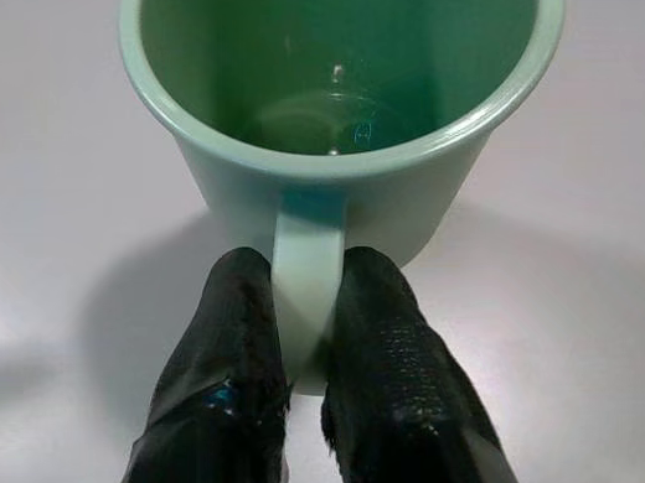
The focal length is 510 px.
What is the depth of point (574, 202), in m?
0.206
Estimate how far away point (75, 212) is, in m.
0.217
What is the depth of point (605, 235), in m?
0.198
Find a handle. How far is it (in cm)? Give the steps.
Pixel: (309, 226)
Endpoints: (297, 390), (313, 193)
Span in the image = √((313 - 297)² + (390 - 193)²) = 198 px
Real span ≈ 3.3 cm
Depth = focal length · real span / span in the image = 510 · 3.3 / 198 = 8.5 cm
